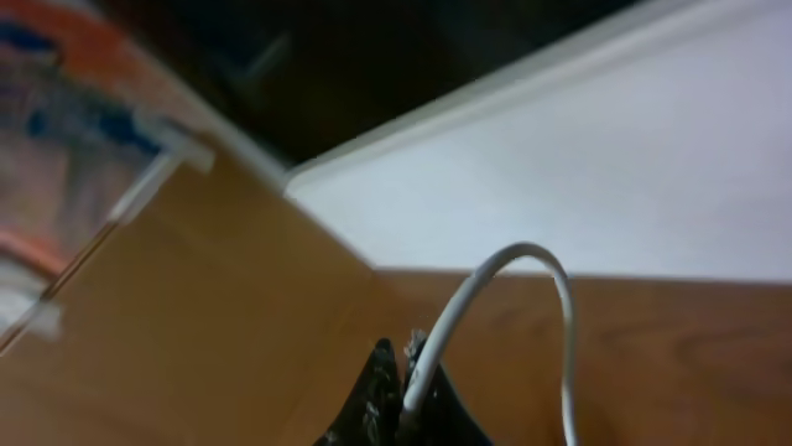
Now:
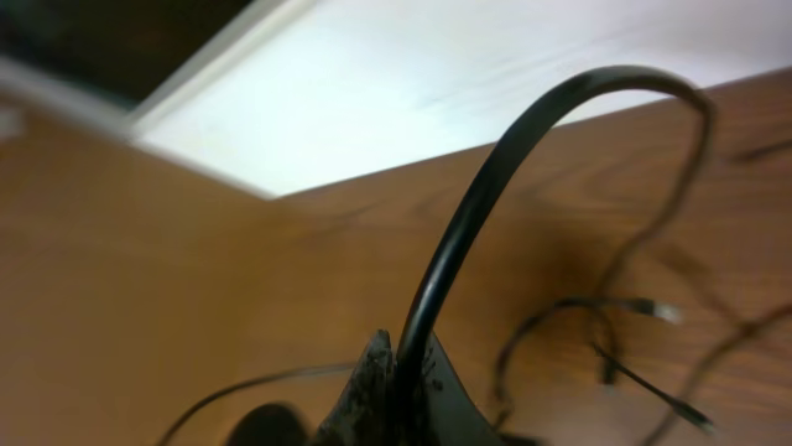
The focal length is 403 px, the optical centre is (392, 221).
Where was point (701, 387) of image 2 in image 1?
out of view
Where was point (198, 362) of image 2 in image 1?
[265, 392]
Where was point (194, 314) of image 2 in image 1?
[277, 347]
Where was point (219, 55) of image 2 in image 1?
[365, 148]
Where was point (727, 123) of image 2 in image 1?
out of view
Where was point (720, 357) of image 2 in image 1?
out of view
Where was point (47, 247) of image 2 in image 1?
[196, 256]
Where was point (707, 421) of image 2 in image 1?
out of view
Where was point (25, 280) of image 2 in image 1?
[173, 277]
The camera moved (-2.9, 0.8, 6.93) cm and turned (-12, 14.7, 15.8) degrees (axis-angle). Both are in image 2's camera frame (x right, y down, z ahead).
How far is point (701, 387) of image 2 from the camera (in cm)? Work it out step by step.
Match in image 1: out of view, so can't triangulate
Depth ≈ 40.1 cm
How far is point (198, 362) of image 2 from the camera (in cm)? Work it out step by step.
Match in image 1: (265, 392)
Lens distortion: small
Without the rotation = (265, 392) rotated by (12, -14.7, -15.8) degrees = (199, 354)
Disparity in y = 354 - 362 = -8 px, too small to triangulate
Depth ≈ 92.2 cm
